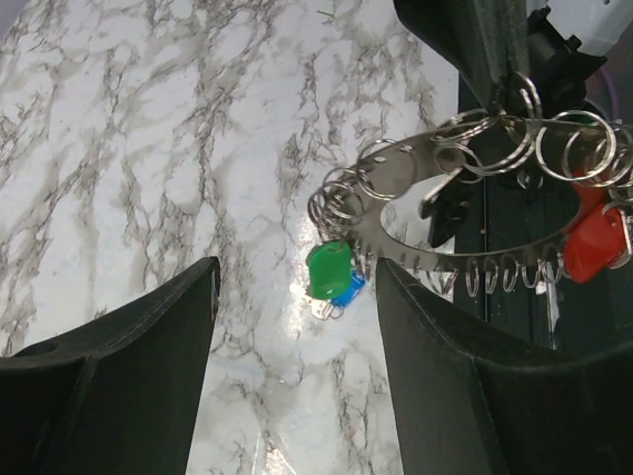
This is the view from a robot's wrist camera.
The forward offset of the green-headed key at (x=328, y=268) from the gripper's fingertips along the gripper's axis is 3.0 centimetres.
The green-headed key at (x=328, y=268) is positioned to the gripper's right.
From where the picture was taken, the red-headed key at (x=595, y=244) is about 17.7 centimetres away.
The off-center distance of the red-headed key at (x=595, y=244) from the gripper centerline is 12.2 centimetres right.
